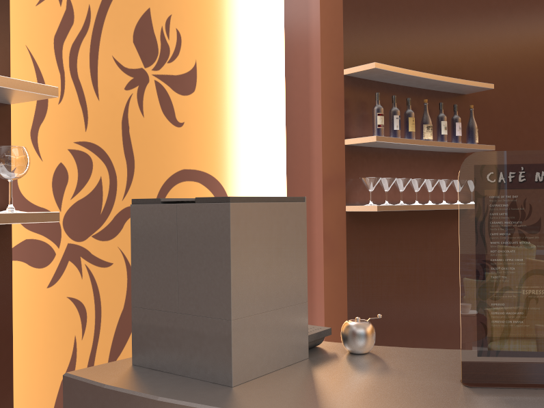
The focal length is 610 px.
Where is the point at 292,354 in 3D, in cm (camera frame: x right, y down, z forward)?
(4, 30, 123)

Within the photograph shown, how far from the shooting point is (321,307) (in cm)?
492

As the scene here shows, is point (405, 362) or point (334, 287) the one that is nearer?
point (405, 362)

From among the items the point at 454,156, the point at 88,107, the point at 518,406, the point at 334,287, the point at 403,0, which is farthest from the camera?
the point at 454,156

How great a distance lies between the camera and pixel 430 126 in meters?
4.16

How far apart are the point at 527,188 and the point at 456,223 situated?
11.8 feet

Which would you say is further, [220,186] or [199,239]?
[220,186]

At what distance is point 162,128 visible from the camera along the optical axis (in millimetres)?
3688

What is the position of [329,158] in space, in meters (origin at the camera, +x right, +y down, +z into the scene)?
(0.37, -0.30, 3.95)

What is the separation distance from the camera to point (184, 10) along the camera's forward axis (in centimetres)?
383

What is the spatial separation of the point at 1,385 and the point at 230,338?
1.41 meters

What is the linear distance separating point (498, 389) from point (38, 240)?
101 inches

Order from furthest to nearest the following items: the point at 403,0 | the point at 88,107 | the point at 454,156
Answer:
the point at 454,156 → the point at 403,0 → the point at 88,107

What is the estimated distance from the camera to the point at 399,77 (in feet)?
13.0

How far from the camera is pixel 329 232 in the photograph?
396 cm

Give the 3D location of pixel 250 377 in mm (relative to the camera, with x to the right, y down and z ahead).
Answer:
(-40, 320, 1121)

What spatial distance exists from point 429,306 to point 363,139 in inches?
55.8

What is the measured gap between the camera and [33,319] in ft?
9.99

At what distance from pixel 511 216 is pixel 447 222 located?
11.6 feet

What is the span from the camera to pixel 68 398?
117 cm

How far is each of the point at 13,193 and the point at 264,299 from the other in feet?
7.28

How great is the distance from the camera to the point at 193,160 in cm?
388

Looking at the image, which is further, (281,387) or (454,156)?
(454,156)
